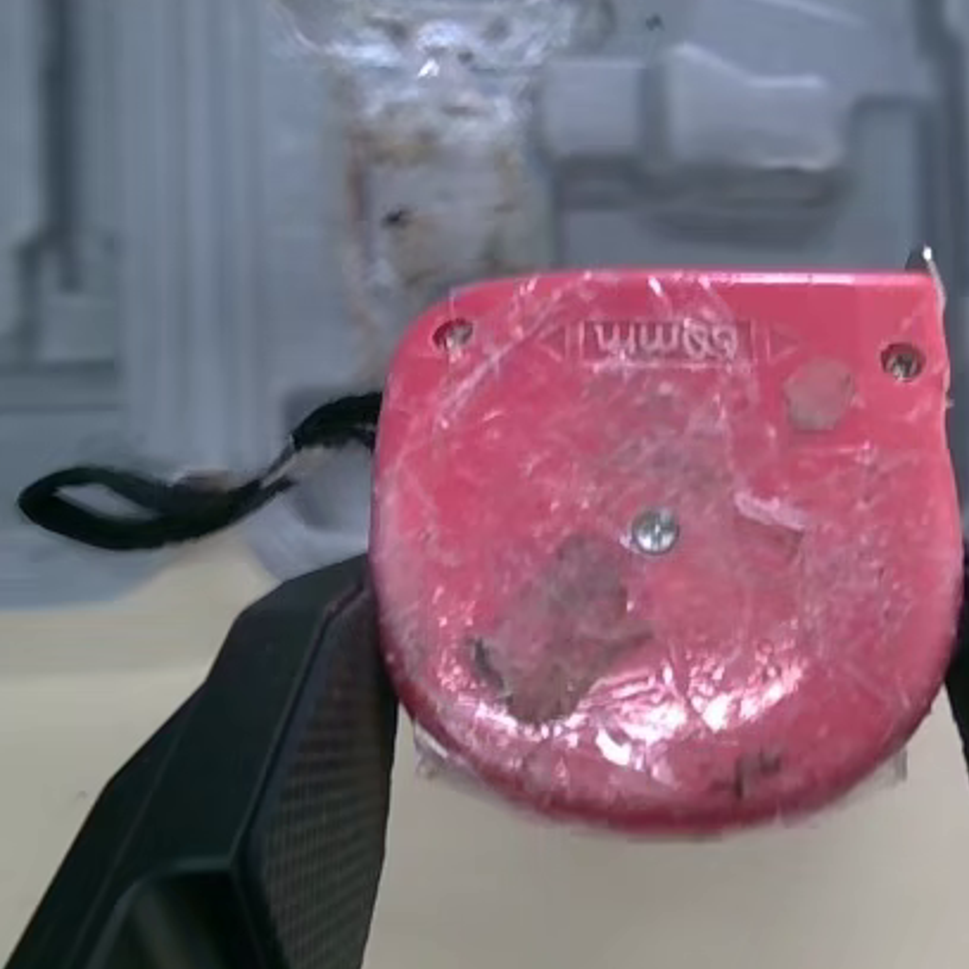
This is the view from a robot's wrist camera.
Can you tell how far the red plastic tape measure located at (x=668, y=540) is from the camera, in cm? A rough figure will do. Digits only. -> 9
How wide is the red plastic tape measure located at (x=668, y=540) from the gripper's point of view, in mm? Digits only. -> 56
